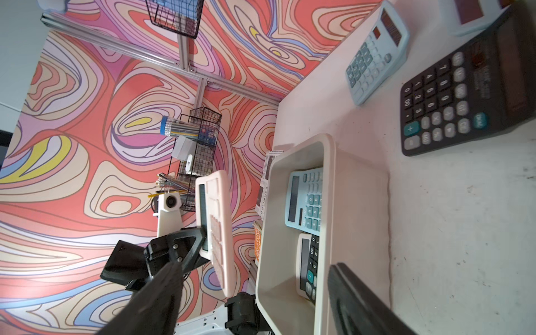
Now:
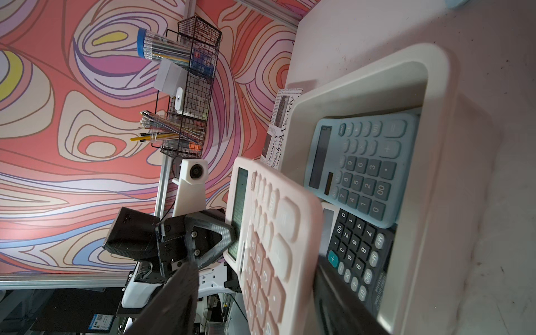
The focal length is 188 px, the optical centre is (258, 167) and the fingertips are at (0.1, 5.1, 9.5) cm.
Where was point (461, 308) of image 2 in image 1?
[391, 293]
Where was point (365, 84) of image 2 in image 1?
[309, 149]
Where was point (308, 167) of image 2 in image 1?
[286, 206]
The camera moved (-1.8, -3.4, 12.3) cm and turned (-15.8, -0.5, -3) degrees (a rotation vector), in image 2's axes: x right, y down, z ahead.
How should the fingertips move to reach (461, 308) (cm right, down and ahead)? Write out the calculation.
In image 1: (391, 293)
Lens distortion: small
With the camera's turn undone = (391, 293) rotated by (15.8, 0.5, 3) degrees = (371, 234)
Disparity in x = 371 - 461 = -90 px
Pixels from centre = 371 - 258 = 113 px
Depth = (focal length * move right - pixels from centre * move ahead) / disparity = (188 * (-1.8) - 113 * 12.3) / (-90) = (-338.4 - 1389.9) / (-90) = -1728.3 / (-90) = 19.2 cm
Right of the camera ~ 20.8 cm
Down from the camera ~ 13.5 cm
From the fingertips = (right, down, depth) - fingertips = (20.8, 13.5, 19.2) - (0.1, 5.1, 9.5) = (20.7, 8.4, 9.7) cm
If I closed now, would that point be between the fingertips? no
